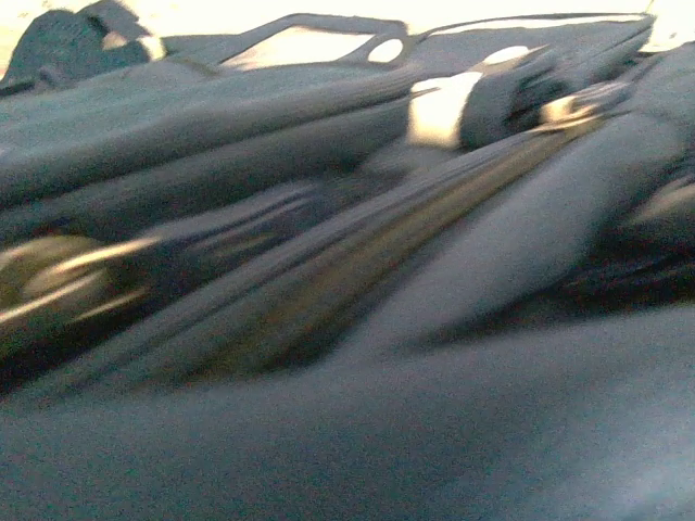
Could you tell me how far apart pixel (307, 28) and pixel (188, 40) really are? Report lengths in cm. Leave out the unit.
8.8

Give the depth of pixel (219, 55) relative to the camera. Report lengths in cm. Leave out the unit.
29.7

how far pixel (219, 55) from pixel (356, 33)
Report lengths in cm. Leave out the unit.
10.1

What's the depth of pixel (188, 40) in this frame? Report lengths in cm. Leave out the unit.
30.4

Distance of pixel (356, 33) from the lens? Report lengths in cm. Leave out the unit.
31.6

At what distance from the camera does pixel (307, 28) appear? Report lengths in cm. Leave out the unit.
32.4

